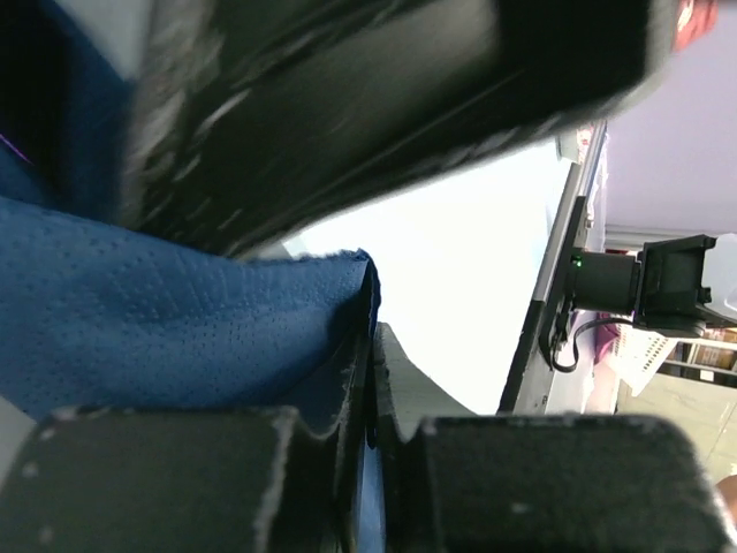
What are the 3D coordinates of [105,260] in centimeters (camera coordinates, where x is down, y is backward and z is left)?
(-0.3, -7.2, 4.3)

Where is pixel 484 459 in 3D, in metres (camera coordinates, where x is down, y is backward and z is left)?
(0.013, -0.032, -0.008)

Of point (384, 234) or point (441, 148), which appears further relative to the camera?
point (384, 234)

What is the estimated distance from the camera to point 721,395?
4058mm

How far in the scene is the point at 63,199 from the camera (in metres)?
0.081

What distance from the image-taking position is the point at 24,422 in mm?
75

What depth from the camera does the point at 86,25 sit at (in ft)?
0.263

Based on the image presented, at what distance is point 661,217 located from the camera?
0.737 metres

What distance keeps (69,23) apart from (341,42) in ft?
0.179

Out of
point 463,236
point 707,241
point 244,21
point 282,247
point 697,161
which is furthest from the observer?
point 697,161

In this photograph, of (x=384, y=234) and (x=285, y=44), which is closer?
(x=285, y=44)

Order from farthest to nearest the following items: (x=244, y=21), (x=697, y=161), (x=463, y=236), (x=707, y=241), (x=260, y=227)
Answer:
(x=697, y=161), (x=707, y=241), (x=463, y=236), (x=260, y=227), (x=244, y=21)

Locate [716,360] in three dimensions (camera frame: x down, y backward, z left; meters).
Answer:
(0.741, -4.135, -3.198)

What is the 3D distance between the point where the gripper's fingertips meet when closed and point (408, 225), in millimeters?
58

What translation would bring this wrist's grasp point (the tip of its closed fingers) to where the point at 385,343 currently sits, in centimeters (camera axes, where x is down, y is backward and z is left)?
(0.0, 2.8, -0.5)

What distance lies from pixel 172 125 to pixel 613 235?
849 millimetres

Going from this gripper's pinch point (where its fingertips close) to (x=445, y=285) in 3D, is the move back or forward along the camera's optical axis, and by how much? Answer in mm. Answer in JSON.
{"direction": "forward", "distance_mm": 76}

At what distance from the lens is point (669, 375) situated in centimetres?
437.8

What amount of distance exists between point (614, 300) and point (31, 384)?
475 mm

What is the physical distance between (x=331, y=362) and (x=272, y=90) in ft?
0.210

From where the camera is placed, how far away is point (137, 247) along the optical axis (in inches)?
2.96

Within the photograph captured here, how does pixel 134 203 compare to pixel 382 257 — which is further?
pixel 382 257

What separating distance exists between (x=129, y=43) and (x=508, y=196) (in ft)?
0.841

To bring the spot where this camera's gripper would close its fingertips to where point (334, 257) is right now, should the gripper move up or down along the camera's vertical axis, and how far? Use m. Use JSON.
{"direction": "up", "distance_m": 0.023}

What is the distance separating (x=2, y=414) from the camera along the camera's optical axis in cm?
7.3

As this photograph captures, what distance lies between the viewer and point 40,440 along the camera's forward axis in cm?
3.3

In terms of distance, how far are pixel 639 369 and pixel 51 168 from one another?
3.533ft
